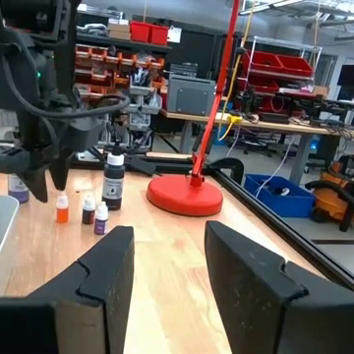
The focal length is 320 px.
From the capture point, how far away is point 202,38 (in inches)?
194.15

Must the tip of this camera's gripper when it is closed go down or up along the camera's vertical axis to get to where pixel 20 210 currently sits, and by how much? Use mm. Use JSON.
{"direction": "down", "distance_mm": 33}

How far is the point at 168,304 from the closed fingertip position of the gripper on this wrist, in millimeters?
260

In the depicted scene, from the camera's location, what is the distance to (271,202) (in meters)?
2.79

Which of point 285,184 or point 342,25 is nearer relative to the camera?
point 285,184

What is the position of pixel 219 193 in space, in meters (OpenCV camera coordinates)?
(0.078, 0.031, 0.623)

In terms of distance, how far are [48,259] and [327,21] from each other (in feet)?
20.40

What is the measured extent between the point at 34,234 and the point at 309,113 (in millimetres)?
3872

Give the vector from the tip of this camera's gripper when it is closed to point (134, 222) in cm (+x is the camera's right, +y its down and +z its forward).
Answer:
(-6.7, 5.4, 39.5)

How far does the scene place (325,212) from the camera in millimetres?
2945

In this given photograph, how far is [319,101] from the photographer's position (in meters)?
3.79

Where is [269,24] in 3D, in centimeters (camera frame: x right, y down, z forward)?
(148.3, -247.9, 534.2)

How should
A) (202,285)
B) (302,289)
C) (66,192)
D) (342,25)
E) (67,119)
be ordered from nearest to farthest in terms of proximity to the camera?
(302,289)
(67,119)
(202,285)
(66,192)
(342,25)

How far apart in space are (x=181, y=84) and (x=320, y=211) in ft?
5.55

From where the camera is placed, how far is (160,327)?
308mm

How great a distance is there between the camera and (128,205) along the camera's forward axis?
561 mm

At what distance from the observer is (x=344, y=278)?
0.44m

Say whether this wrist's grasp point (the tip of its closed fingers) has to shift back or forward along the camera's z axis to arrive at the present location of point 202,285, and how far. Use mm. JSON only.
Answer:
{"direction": "forward", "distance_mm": 275}

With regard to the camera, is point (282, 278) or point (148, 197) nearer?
point (282, 278)

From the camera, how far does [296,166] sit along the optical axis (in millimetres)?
3253

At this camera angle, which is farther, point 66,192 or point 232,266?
point 66,192

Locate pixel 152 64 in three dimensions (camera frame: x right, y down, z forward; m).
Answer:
(-0.177, -0.801, 2.254)

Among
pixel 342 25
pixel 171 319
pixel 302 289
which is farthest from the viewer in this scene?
pixel 342 25

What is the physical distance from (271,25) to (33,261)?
5.86 m

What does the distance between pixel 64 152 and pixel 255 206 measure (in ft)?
1.24

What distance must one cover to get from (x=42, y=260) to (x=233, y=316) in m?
0.34

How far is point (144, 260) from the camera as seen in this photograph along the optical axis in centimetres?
41.0
